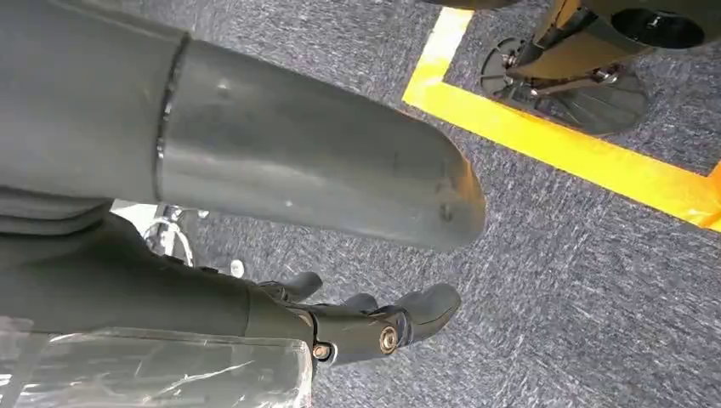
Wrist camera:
> Which lies at the greater depth: pixel (680,116) or pixel (171,231)?
pixel (171,231)
> What's the distance from my viewpoint to pixel (603,108)? Report lengths in cm. Digits only.
47.5
> Pixel (450,336) — depth? Report lengths in cm. Digits only.
59.4
> From the camera, how far is pixel (667,189)? Report lengths in cm. Digits only.
45.2
> i need the depth for pixel (527,144)
Report lengths in cm. Digits only.
53.7
> Let me know the depth of pixel (564,97). Report lengths in cm. Digits only.
49.7
